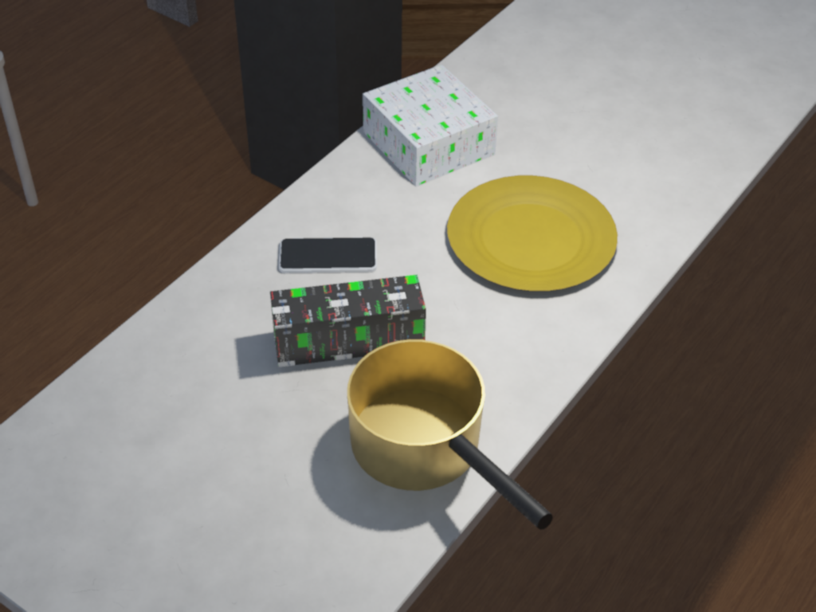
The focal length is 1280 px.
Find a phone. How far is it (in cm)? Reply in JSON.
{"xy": [327, 255], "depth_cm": 186.2}
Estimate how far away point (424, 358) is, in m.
1.649
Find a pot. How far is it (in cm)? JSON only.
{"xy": [425, 411], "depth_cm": 166.6}
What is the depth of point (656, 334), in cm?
306.6
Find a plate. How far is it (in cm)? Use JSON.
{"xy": [532, 233], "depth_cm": 190.6}
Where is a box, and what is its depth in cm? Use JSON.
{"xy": [346, 319], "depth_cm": 167.6}
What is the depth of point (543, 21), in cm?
230.2
